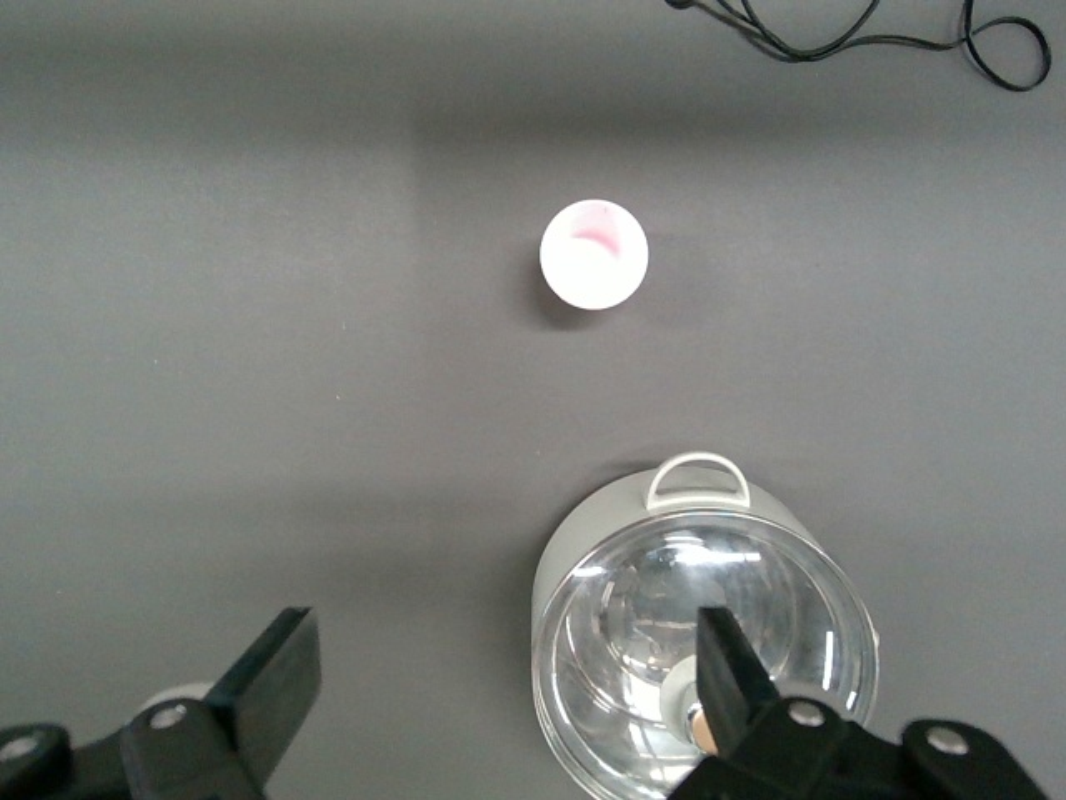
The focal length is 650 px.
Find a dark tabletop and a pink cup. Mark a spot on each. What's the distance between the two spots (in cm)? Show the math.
Dark tabletop: at (252, 334), depth ≈ 56.0 cm
Pink cup: at (595, 254), depth ≈ 53.8 cm
Offset across the image ≈ 30.4 cm
Depth offset = 56.0 − 53.8 = 2.2 cm
Distance = √(offset across the image² + depth offset²) = √(30.4² + 2.2²) = 30.5 cm
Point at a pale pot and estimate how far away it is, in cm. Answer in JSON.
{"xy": [575, 552], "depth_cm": 47.0}
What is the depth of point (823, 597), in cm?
46.1
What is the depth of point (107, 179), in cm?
54.6
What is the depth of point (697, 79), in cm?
52.4
